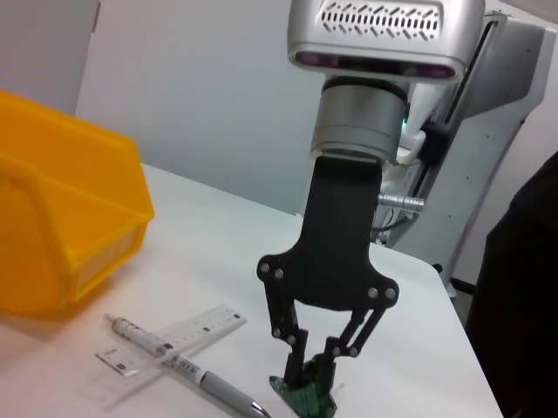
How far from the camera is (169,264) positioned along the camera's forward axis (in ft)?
1.776

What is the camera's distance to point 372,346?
0.519 m

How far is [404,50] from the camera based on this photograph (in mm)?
234

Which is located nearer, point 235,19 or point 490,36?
point 235,19

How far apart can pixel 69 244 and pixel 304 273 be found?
10.68 inches

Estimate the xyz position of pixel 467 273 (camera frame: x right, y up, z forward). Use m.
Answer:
(0.990, -0.321, 2.714)

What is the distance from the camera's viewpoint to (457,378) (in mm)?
515

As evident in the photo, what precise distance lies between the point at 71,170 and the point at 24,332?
0.515 feet

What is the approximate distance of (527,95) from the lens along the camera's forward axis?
1801mm

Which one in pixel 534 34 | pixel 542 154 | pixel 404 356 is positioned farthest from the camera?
pixel 542 154

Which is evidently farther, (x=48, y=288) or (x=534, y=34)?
(x=534, y=34)

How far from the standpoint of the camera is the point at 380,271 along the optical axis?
706mm

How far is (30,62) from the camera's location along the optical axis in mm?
660

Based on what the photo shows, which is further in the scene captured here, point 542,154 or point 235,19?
point 542,154

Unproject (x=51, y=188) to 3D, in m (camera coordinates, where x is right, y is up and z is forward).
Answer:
(-0.200, 0.020, 0.482)

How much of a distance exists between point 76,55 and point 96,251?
0.472 metres

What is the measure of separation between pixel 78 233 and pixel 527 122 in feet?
7.792

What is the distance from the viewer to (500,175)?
2511mm

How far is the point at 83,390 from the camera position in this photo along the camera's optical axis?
1.136 ft

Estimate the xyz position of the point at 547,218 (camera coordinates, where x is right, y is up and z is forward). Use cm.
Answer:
(50.2, -1.3, 97.9)

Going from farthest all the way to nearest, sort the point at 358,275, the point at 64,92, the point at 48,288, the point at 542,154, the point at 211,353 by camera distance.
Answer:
the point at 542,154, the point at 64,92, the point at 211,353, the point at 48,288, the point at 358,275

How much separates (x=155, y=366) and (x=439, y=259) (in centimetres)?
178.7

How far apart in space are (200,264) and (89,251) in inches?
7.27
